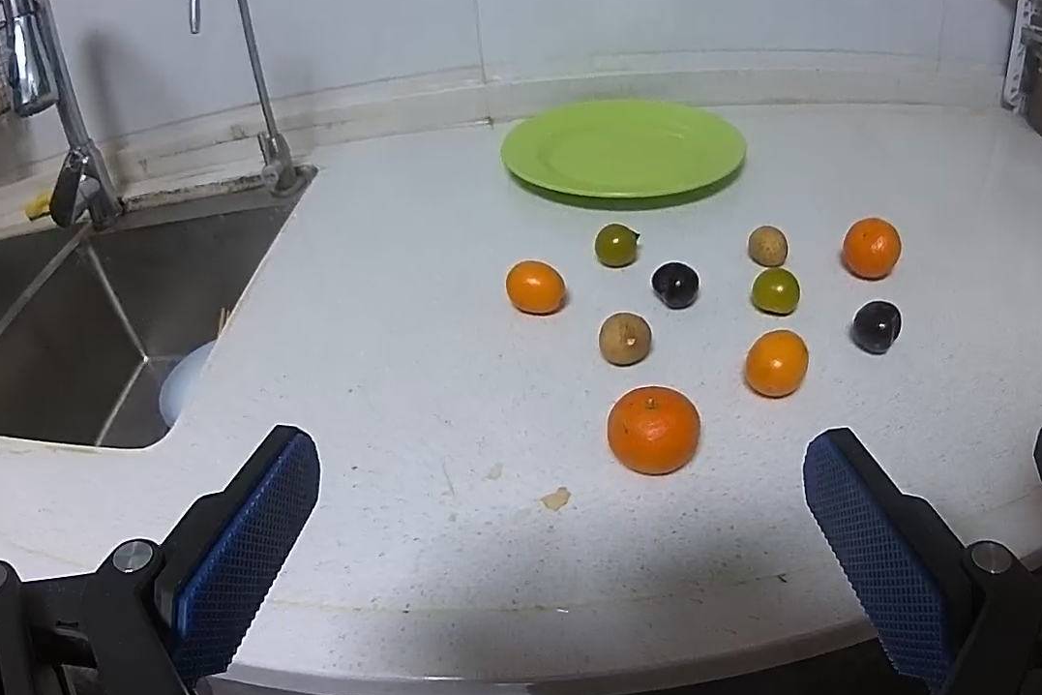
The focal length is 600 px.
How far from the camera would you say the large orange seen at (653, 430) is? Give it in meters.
Roughly 0.247 meters from the viewpoint.
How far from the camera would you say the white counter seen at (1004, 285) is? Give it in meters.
Roughly 0.348 meters from the viewpoint.
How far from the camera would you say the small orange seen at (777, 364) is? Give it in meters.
Roughly 0.279 meters from the viewpoint.
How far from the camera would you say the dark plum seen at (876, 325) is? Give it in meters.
Roughly 0.299 meters from the viewpoint.
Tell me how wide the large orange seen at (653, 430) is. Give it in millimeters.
Roughly 41 millimeters.
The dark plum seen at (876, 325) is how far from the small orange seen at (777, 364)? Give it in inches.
About 2.9 inches, straight-line.
